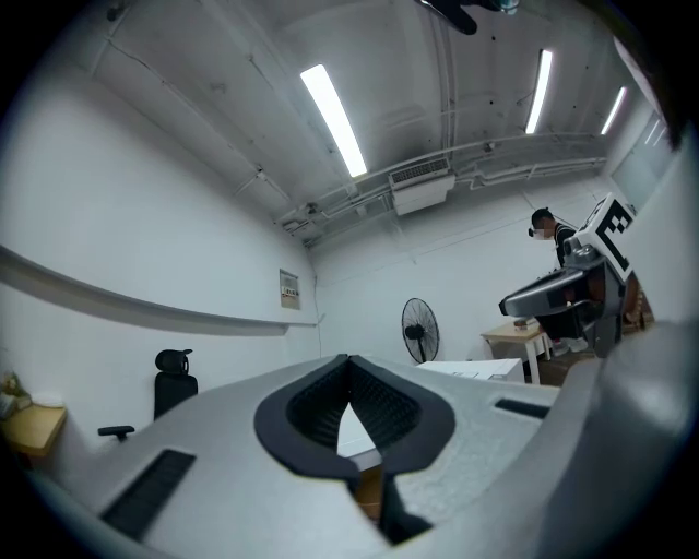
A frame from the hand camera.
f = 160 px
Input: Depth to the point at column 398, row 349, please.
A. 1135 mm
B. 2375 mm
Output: B.
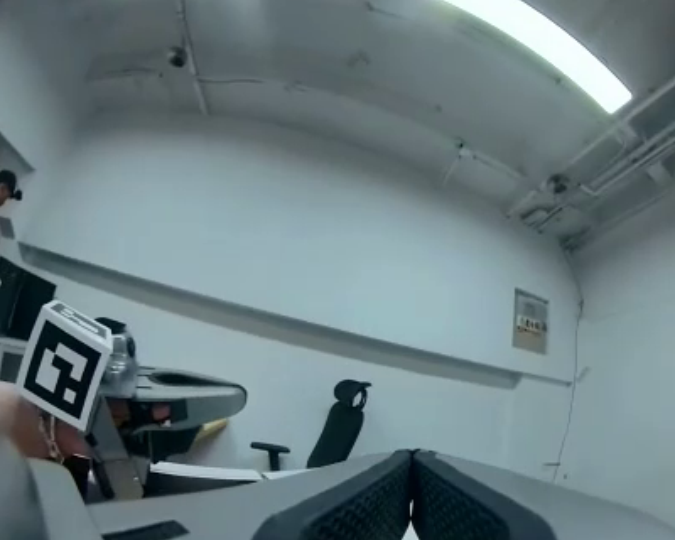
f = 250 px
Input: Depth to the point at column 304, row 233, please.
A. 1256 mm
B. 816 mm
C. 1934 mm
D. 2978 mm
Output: C.
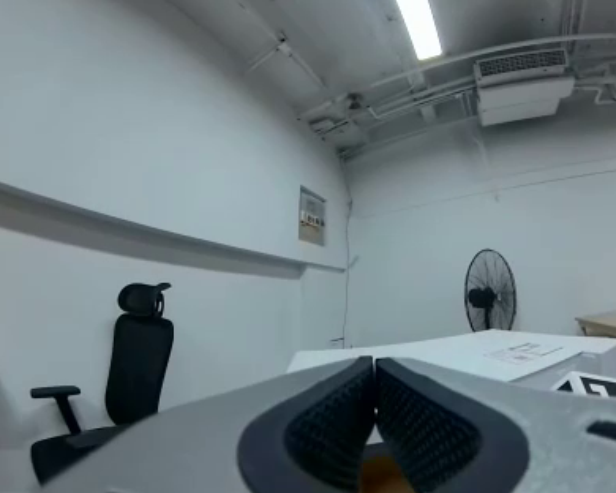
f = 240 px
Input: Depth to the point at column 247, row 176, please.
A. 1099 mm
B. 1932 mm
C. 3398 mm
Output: B.
